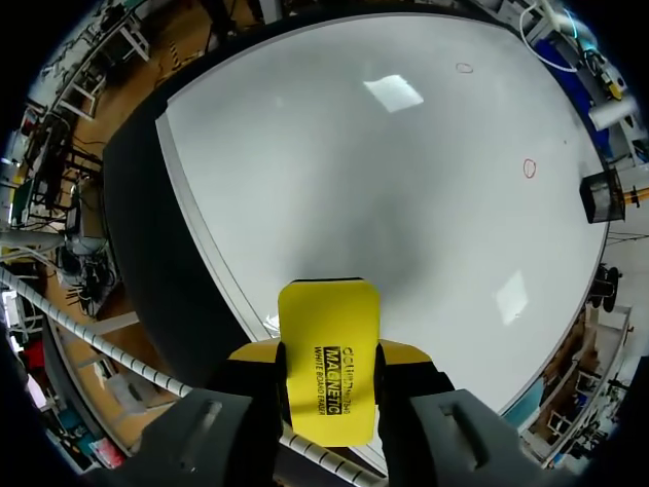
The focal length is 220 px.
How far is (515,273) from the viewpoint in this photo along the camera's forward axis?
15.8 cm

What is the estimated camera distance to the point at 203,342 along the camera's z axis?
16.3 centimetres

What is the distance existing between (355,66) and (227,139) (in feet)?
0.504

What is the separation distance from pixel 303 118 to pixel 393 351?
0.616 feet

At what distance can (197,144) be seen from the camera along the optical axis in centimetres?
17.1

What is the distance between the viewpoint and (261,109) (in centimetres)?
17.2

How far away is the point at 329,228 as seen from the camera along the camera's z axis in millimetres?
164

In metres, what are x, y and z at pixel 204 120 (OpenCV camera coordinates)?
(-0.125, -0.127, 0.173)

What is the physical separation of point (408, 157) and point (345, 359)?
0.162 m

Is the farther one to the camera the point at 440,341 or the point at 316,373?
the point at 440,341

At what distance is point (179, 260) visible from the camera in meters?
0.167

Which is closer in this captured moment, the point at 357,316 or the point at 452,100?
the point at 357,316

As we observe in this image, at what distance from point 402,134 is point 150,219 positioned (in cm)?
25.9

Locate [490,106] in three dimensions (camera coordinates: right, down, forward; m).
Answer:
(0.205, -0.175, 0.169)

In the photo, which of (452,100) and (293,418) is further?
(452,100)

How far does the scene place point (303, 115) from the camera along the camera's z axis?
0.559 feet

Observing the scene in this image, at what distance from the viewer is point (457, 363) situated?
0.506 feet

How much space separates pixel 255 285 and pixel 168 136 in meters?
0.195

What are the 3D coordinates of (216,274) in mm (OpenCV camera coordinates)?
(-90, 26, 164)

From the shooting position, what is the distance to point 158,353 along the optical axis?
16.2 centimetres

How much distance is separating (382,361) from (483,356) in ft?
0.550
